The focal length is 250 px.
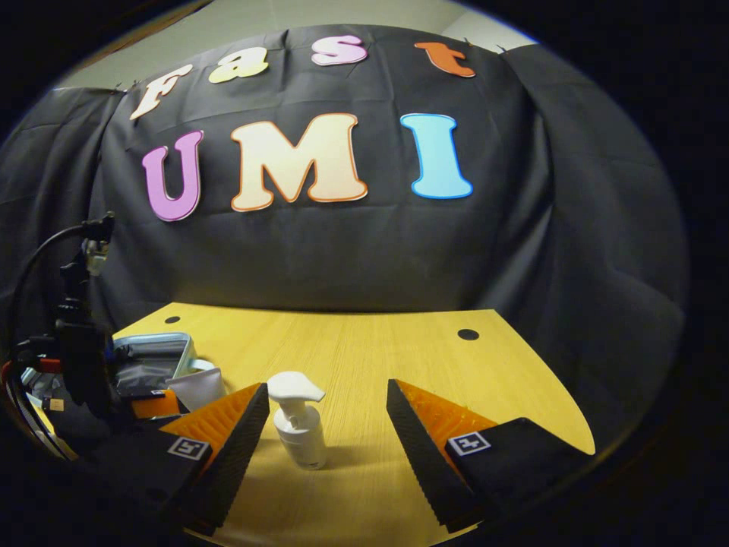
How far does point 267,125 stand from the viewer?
1.975 ft

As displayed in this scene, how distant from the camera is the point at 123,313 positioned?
28.95 inches

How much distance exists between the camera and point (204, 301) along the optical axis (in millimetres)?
745

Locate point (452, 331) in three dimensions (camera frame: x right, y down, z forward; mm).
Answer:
(240, 171, 611)

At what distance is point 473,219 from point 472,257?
0.128m

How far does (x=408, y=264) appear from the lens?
0.694 m

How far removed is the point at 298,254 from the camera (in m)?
0.689

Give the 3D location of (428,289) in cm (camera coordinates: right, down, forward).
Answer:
(19.4, 5.2, 72.1)

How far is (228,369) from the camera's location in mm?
440

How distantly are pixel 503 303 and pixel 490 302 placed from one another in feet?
0.174

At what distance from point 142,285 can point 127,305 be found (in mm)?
203

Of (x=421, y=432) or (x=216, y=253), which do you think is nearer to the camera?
(x=421, y=432)

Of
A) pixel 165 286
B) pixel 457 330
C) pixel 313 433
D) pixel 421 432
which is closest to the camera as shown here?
pixel 421 432

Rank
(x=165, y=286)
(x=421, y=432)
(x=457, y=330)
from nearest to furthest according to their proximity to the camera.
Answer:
(x=421, y=432), (x=457, y=330), (x=165, y=286)

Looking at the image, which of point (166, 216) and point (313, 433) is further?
point (166, 216)

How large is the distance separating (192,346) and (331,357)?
0.318 metres

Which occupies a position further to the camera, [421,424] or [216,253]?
[216,253]

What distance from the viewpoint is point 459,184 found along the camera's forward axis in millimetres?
644

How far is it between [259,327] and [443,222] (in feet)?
2.052

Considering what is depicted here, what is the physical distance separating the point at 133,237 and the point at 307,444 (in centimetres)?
105.9

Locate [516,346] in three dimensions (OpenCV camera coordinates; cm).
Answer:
(38.9, 19.9, 50.5)

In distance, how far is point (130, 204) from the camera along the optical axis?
2.034 feet

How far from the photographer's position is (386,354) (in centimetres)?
52.2
